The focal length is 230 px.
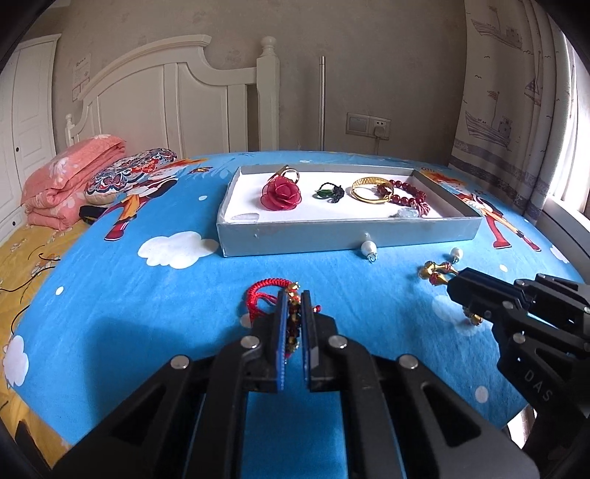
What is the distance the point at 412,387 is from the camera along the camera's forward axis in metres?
0.053

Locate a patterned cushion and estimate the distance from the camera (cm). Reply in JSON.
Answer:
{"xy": [129, 177], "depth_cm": 52.1}

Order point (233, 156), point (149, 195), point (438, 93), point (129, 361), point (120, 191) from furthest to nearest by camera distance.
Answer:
1. point (438, 93)
2. point (120, 191)
3. point (233, 156)
4. point (149, 195)
5. point (129, 361)

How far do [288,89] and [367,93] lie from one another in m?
0.302

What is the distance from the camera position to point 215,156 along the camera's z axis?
18.30 inches

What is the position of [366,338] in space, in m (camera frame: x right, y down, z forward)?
(0.045, 0.059, 0.127)

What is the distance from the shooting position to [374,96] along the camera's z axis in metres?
0.693

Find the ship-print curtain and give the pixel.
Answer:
(506, 111)

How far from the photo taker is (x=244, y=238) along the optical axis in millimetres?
180

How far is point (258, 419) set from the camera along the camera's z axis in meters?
0.086

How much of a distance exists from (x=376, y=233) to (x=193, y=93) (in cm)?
94.0

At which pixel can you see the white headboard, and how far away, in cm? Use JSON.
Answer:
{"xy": [173, 96], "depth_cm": 72.9}

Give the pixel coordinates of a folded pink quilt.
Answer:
(70,179)

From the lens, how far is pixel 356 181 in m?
0.311

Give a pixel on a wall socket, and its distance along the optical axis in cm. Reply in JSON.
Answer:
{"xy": [369, 125], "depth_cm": 76.0}

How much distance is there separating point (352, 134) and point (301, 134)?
0.663ft

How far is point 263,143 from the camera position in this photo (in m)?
0.801

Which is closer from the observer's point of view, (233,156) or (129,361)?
(129,361)

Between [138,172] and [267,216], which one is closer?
[267,216]

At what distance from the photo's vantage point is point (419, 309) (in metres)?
0.143

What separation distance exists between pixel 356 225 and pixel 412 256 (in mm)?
67

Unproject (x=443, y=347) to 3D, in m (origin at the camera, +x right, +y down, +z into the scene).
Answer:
(0.099, 0.069, 0.114)
